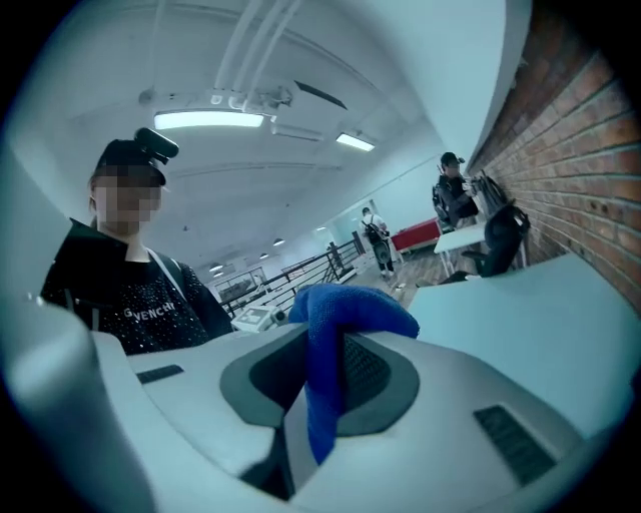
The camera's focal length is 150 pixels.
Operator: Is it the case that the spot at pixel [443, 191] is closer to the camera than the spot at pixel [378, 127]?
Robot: Yes.
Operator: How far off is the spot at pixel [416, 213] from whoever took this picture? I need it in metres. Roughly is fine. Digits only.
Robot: 3.8
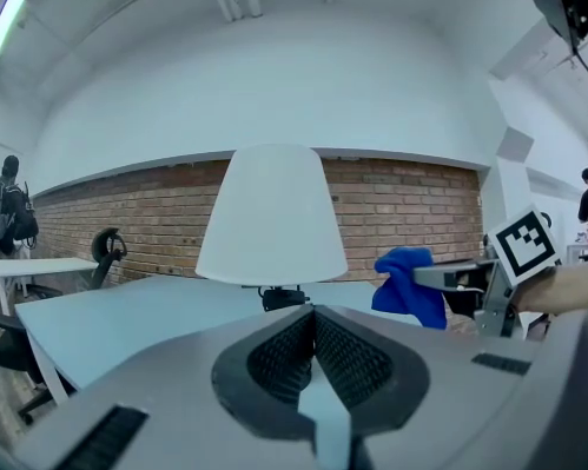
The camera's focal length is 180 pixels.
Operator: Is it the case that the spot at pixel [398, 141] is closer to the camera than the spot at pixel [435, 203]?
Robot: Yes.
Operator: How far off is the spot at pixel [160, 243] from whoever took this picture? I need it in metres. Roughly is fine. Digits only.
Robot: 1.0
